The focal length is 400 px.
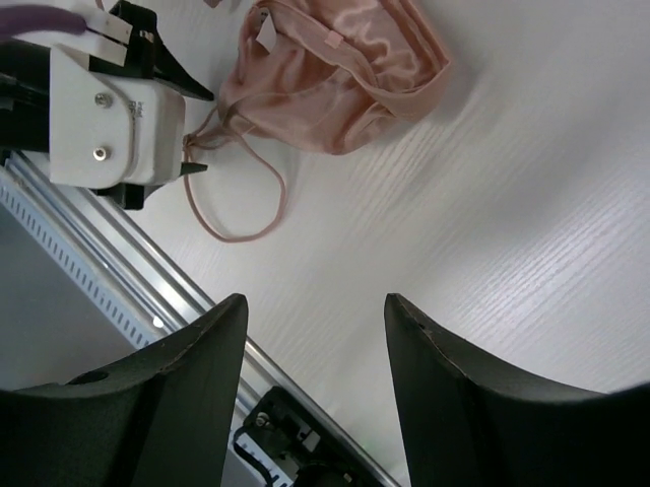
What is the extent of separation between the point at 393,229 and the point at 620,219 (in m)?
0.130

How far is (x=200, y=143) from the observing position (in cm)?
33.1

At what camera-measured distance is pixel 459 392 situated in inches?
2.73

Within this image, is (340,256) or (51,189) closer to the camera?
(340,256)

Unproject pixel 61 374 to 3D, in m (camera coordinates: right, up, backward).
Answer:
(-0.361, -0.175, -0.538)

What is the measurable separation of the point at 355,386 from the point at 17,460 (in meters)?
0.304

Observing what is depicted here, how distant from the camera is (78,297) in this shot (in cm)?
46.9

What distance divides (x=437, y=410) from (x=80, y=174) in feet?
0.539

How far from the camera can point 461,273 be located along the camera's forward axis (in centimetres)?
26.4

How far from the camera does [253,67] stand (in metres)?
0.239

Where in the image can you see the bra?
(335, 71)

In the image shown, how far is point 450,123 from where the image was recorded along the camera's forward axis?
0.243 m

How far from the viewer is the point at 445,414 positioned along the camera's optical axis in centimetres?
7.7

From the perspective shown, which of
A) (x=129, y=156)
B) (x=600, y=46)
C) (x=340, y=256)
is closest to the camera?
(x=129, y=156)

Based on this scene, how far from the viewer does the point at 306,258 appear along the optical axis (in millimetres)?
316

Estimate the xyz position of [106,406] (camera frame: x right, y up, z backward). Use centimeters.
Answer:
(-2.9, -2.1, -5.3)

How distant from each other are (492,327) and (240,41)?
0.243m

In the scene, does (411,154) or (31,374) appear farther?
(31,374)
